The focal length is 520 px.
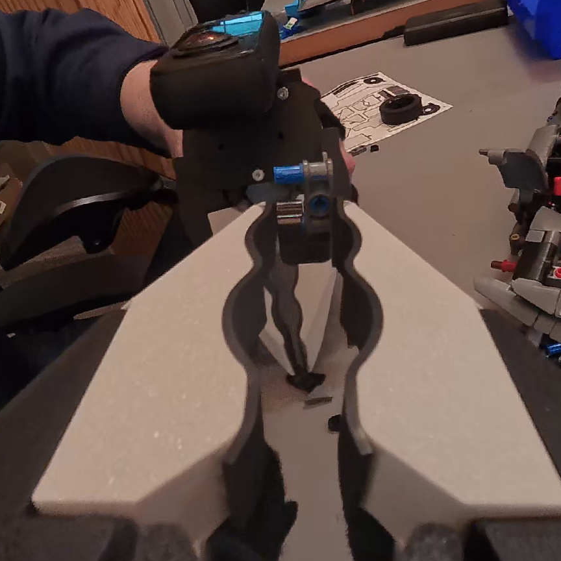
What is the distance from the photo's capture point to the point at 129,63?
0.390m

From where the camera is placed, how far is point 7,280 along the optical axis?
1168 millimetres

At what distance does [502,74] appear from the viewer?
1.727 ft

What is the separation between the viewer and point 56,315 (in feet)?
2.073

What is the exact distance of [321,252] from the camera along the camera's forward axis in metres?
0.150

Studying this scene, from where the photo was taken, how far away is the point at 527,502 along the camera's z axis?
0.064 m
